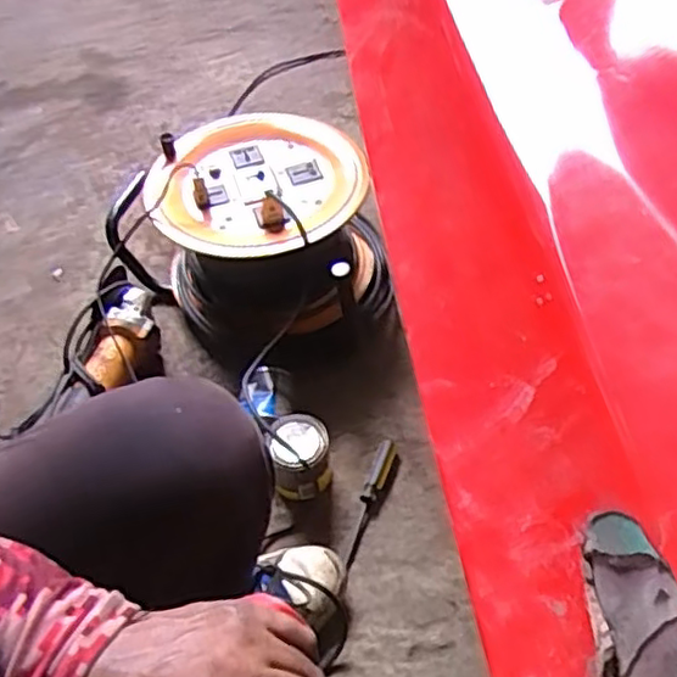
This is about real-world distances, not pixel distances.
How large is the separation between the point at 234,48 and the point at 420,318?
4.629 ft

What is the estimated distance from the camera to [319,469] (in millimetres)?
879

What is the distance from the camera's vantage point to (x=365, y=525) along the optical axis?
89.3 cm

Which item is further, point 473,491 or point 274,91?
point 274,91

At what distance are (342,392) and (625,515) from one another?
0.742 metres

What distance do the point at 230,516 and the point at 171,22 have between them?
1.620 m

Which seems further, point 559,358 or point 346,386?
point 346,386

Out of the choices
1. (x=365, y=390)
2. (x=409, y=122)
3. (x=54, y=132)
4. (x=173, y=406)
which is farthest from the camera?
(x=54, y=132)

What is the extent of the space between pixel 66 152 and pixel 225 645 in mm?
1288

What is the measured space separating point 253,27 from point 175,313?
2.897ft

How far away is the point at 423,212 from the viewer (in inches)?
17.10

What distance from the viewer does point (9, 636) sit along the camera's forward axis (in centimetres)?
33.0

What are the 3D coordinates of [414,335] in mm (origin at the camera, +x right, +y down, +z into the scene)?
(41, -1, 413)

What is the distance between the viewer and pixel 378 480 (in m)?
0.915

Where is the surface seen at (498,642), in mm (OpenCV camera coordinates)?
(65, 124, 311)

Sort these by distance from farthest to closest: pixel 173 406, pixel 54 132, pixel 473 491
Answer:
pixel 54 132 → pixel 173 406 → pixel 473 491

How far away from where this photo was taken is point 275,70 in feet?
5.124

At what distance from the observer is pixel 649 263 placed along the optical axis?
30.2 cm

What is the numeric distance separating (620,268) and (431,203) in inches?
5.59

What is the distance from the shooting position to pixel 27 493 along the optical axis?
0.395 meters

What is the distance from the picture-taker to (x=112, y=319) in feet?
3.377

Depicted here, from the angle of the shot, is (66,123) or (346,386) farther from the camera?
(66,123)

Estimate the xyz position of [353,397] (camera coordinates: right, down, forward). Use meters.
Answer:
(0.020, 0.077, 0.998)
